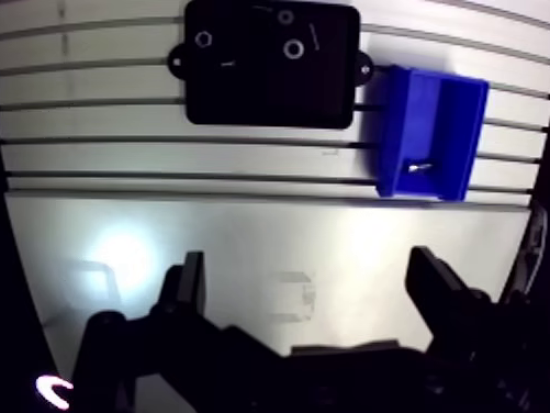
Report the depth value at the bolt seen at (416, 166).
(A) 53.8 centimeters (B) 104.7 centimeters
(A) 53.8 centimeters
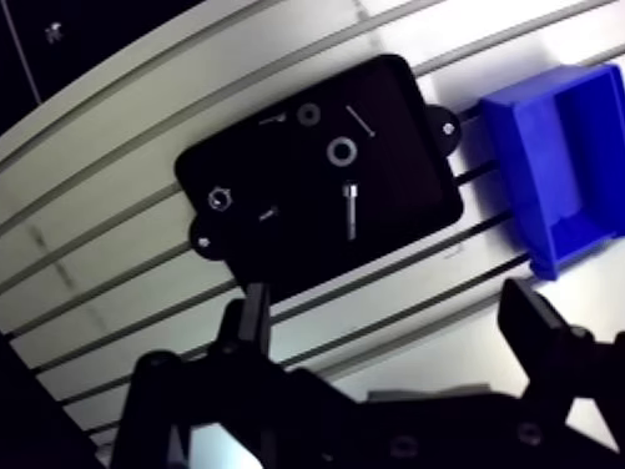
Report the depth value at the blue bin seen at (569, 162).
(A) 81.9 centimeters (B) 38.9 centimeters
(B) 38.9 centimeters
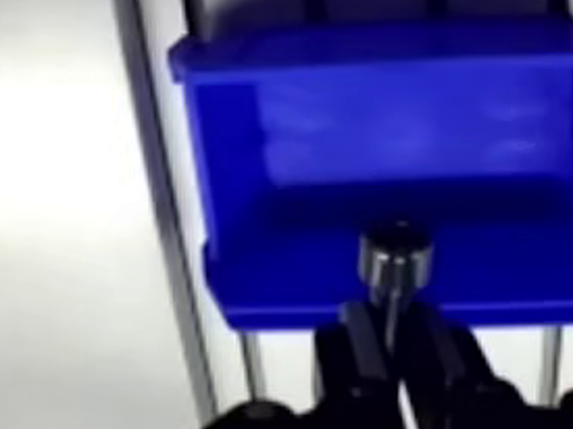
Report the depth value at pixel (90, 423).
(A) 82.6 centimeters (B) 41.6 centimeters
(B) 41.6 centimeters
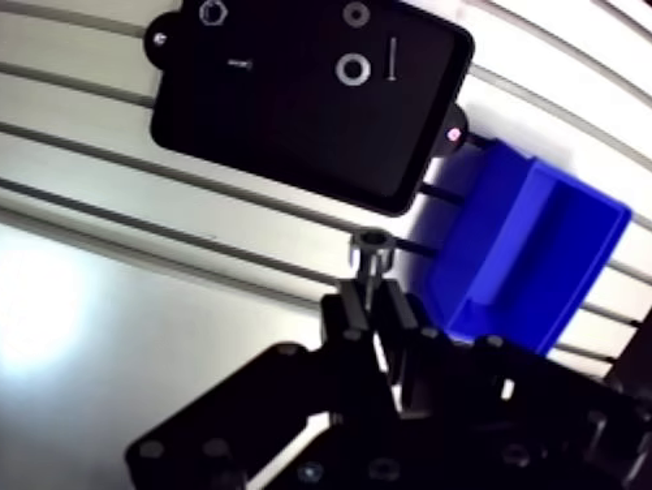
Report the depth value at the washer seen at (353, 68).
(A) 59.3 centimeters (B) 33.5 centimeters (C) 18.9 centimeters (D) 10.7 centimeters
(B) 33.5 centimeters
